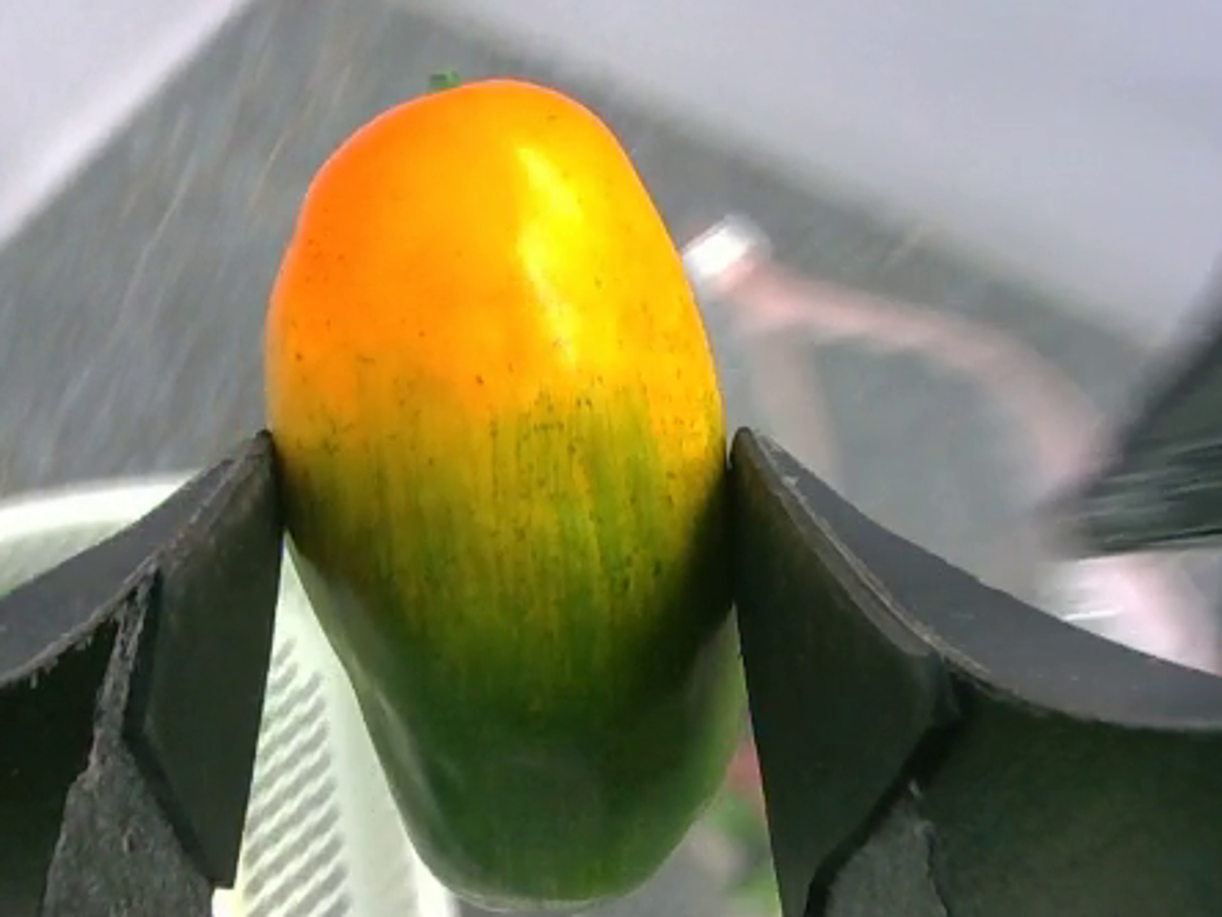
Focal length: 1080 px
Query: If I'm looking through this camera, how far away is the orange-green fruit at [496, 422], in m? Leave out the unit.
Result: 0.123
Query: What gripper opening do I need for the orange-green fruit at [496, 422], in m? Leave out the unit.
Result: 0.057
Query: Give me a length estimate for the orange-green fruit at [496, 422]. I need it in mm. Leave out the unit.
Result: 111
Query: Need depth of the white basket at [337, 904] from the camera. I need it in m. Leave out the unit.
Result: 0.462
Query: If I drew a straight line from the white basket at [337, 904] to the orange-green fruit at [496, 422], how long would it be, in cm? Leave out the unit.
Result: 42.1
